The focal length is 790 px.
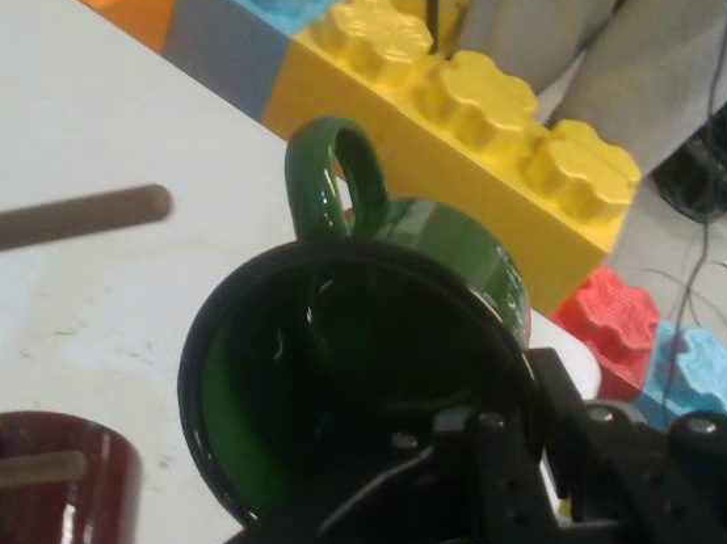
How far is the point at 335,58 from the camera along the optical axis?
0.925 meters

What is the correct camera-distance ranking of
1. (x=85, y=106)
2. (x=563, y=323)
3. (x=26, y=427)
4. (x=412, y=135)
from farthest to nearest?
1. (x=563, y=323)
2. (x=412, y=135)
3. (x=85, y=106)
4. (x=26, y=427)

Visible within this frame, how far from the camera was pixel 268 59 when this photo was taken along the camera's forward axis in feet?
3.102

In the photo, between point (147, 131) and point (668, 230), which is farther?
point (668, 230)

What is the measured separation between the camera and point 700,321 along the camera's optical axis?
175.0 cm

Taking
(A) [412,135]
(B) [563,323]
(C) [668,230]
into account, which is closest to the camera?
(A) [412,135]

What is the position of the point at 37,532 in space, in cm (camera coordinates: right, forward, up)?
(-12.0, 29.9, -9.7)

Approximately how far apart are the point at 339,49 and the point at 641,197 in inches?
49.89

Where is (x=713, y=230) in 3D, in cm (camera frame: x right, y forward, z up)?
(87.9, 199.5, 10.6)

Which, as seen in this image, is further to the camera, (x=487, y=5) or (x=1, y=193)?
(x=487, y=5)

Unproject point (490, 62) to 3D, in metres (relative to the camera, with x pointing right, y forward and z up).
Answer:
(0.155, 0.967, 0.257)

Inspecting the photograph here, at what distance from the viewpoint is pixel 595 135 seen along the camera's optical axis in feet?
3.168

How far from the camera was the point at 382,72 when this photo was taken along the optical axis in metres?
0.918

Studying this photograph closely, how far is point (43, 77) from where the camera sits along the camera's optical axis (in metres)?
0.601

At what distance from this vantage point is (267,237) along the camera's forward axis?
0.589 metres

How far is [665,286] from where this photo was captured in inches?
69.98

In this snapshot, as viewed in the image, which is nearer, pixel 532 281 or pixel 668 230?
pixel 532 281

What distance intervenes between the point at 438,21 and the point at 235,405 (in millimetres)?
867

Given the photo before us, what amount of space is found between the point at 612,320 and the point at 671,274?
2.940ft

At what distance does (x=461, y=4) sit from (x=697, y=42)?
11.97 inches

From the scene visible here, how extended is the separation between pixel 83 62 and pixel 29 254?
19.5 cm

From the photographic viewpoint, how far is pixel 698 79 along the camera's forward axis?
90.7cm

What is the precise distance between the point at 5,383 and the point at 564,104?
774 mm
